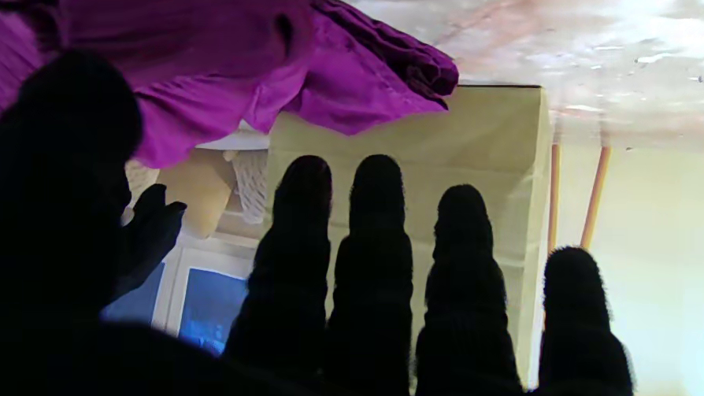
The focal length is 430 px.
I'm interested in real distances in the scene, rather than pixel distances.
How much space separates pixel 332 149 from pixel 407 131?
5.4 centimetres

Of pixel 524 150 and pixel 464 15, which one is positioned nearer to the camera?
pixel 464 15

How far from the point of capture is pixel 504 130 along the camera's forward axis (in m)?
0.273

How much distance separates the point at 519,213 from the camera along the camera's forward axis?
268mm

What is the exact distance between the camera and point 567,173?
0.633 metres

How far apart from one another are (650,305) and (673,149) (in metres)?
0.212

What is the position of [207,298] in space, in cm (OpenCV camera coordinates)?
(-30.0, 20.7, 90.3)

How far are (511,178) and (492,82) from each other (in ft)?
0.212

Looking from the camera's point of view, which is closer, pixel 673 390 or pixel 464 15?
pixel 464 15

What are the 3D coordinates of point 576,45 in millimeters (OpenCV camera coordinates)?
(104, -71, 195)

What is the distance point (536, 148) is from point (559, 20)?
0.111 metres

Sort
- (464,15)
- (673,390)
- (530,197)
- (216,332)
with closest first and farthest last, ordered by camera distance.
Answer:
(464,15) < (530,197) < (673,390) < (216,332)

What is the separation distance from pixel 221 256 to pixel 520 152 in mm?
743

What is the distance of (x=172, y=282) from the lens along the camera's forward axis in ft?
3.131

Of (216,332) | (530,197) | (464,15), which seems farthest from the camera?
(216,332)

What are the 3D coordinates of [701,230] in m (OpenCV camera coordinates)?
(0.456, 0.042, 0.558)

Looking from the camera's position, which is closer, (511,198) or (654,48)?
(654,48)

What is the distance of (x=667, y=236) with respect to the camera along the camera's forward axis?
0.575 meters

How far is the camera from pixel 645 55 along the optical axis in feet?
0.653

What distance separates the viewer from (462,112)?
0.935 feet

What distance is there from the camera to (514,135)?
27.1 cm

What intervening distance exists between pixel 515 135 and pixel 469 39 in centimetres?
9.1

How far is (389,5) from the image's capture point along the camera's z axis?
0.164 m
